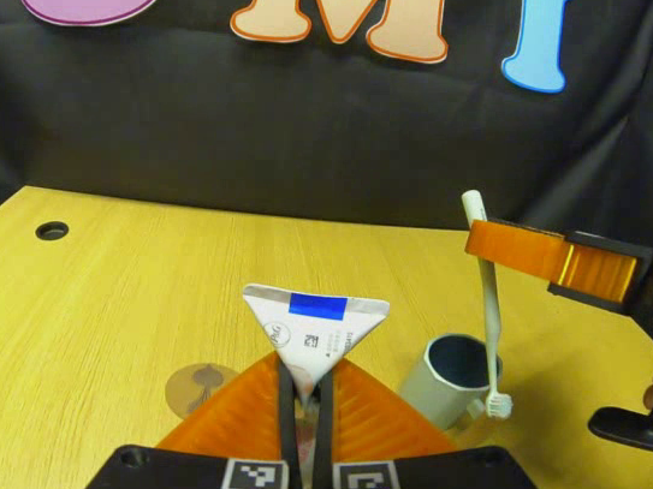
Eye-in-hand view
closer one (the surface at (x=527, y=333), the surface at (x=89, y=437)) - The surface at (x=89, y=437).
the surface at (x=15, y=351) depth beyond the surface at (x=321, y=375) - 17.7 cm.
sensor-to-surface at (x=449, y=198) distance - 77.3 cm.
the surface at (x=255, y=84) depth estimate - 53.9 cm.
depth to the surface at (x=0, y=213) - 48.7 cm.
